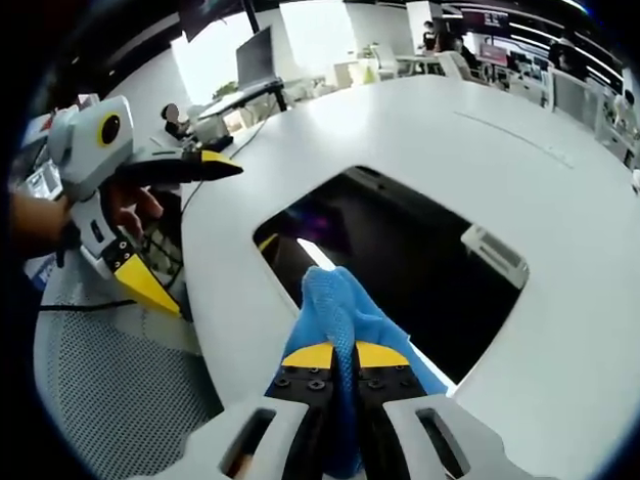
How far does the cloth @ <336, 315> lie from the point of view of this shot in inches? The camera is 4.4 inches from the cloth @ <336, 315>.
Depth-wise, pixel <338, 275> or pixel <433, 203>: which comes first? Pixel <338, 275> is in front.
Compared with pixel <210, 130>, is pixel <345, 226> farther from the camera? no
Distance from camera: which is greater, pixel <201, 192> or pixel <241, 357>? Pixel <201, 192> is further.
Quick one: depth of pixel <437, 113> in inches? I'd estimate 13.9 inches.
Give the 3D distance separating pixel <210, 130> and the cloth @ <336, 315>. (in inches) Close to 109.4 inches.
